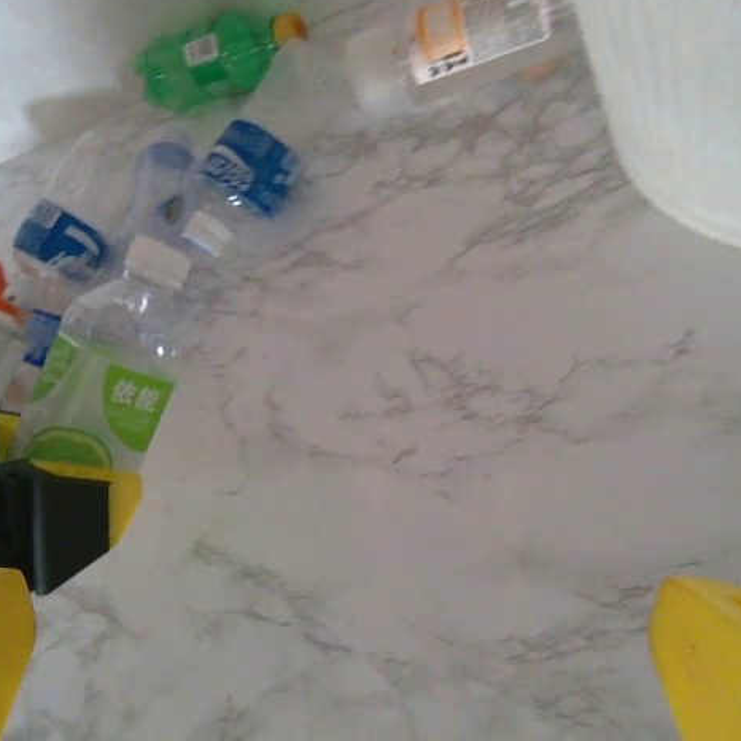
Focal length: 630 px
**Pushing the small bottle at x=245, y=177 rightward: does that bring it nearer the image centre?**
yes

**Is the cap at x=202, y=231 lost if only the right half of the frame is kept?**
yes

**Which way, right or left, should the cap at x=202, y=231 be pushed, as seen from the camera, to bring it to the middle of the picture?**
right

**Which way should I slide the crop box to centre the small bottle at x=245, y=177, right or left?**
left

